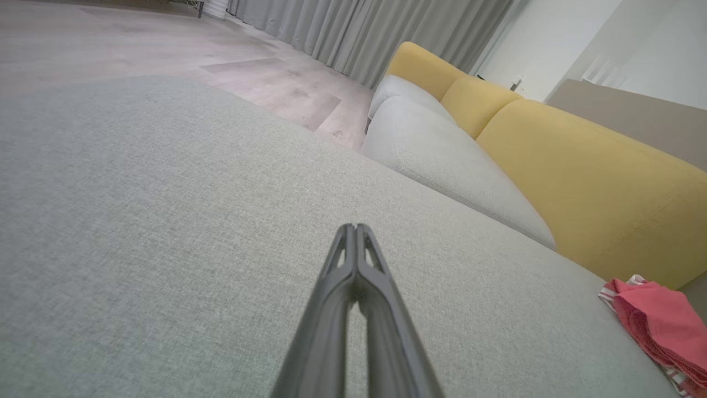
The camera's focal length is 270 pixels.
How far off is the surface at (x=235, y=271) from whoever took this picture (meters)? 0.177
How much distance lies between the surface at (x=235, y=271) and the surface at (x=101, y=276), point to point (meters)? 0.069
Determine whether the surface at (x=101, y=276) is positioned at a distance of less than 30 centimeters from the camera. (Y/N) Y
